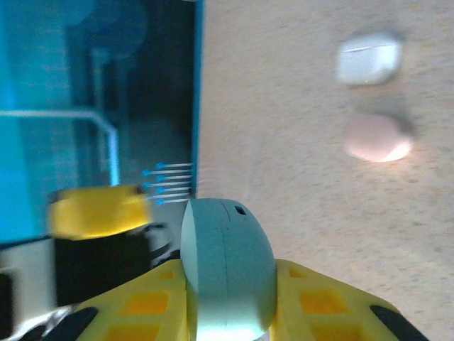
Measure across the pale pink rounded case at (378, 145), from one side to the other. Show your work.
Real size ≈ 4.1 cm
Edges: (377, 162), (380, 115)
Size in the image = √((380 - 377)² + (162 - 115)²) = 47 px
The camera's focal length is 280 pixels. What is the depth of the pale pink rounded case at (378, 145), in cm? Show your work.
Depth = focal length · real size / size in the image = 280 · 4.1 / 47 = 24.4 cm
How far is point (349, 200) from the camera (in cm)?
29.9
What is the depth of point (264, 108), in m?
0.44
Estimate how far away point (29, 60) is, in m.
0.60
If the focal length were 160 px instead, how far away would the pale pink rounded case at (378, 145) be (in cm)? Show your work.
Depth = focal length · real size / size in the image = 160 · 4.1 / 47 = 14.0 cm
